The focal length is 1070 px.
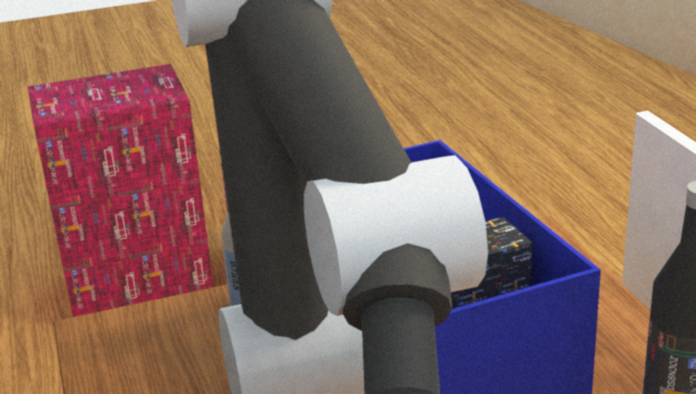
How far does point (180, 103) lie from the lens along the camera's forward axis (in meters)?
2.726

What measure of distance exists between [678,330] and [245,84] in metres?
0.510

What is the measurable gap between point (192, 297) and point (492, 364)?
0.484 meters

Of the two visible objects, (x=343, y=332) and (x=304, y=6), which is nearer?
(x=304, y=6)

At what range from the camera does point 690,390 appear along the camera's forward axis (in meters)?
1.102

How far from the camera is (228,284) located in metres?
1.387

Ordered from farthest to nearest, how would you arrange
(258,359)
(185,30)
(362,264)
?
(258,359), (185,30), (362,264)

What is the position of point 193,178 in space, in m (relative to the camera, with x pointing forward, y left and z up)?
(2.828, 0.409, 0.049)

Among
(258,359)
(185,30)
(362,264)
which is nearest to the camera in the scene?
(362,264)

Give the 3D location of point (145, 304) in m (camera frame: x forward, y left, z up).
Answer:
(1.452, 0.275, -0.146)

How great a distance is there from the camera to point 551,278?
1.253m

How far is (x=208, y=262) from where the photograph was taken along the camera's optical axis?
295.3 cm

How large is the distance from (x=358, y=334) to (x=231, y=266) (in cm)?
42.3

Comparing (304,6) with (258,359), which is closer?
(304,6)

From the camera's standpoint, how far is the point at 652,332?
1.104 meters

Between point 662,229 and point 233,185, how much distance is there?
870mm

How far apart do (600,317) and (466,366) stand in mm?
307

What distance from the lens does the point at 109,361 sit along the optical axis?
1342 millimetres

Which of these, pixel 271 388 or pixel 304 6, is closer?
pixel 304 6

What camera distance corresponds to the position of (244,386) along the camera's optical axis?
0.947 m

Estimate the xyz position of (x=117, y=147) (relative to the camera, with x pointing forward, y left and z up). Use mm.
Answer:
(2724, 586, 126)

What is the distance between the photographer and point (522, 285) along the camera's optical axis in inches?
49.48

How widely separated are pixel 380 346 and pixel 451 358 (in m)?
0.361
